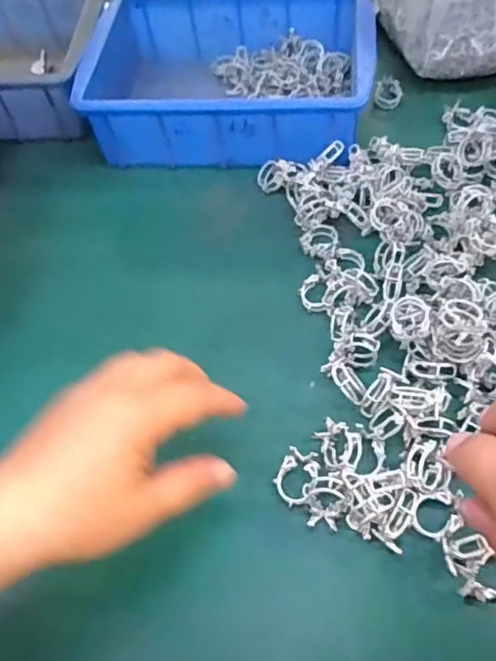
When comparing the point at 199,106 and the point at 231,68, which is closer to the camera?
the point at 199,106

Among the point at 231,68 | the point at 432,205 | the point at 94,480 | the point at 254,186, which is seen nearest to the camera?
the point at 94,480

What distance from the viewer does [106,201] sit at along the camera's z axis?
0.487 meters

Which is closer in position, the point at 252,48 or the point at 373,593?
the point at 373,593

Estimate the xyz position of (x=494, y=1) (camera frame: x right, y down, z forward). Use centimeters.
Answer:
(20.9, -28.1, 45.8)

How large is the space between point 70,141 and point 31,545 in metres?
0.414

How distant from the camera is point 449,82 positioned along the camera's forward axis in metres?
0.497

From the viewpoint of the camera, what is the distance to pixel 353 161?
439 millimetres

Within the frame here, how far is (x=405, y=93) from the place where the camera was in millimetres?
505

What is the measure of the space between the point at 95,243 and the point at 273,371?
19.2 cm

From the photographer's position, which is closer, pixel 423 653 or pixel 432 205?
pixel 423 653

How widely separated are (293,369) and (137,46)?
1.240 ft

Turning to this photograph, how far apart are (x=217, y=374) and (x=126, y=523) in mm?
154

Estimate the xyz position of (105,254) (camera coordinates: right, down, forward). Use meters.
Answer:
(-0.116, -0.062, 0.449)

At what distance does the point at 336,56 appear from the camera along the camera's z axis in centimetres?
51.1

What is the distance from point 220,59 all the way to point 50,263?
0.880 ft

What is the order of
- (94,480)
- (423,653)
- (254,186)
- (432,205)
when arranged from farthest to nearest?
(254,186) → (432,205) → (423,653) → (94,480)

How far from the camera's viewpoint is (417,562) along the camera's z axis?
1.001ft

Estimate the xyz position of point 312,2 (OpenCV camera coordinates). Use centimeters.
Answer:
(6.0, -30.7, 50.8)

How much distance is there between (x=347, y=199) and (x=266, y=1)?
23.9 centimetres

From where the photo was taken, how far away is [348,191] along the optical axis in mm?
421

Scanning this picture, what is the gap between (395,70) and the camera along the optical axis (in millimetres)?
515

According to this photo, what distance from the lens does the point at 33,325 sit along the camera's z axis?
0.413 metres
